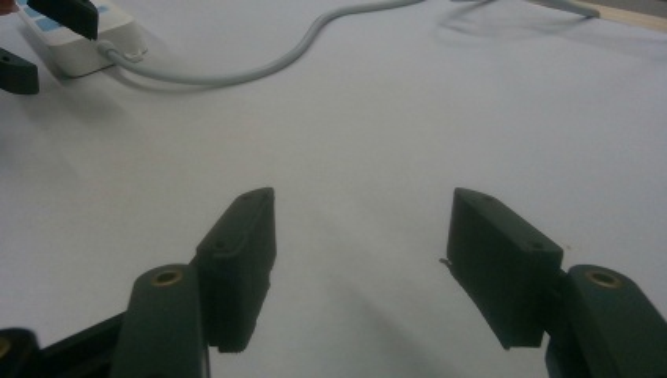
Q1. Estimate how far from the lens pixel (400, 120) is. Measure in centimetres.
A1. 23.0 centimetres

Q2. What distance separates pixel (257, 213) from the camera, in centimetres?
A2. 8.4 centimetres

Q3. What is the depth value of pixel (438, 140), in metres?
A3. 0.216 metres

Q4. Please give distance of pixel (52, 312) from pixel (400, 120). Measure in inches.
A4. 8.4 inches

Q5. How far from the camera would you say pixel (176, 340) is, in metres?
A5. 0.052 metres

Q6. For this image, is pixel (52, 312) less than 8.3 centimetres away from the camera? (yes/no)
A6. no

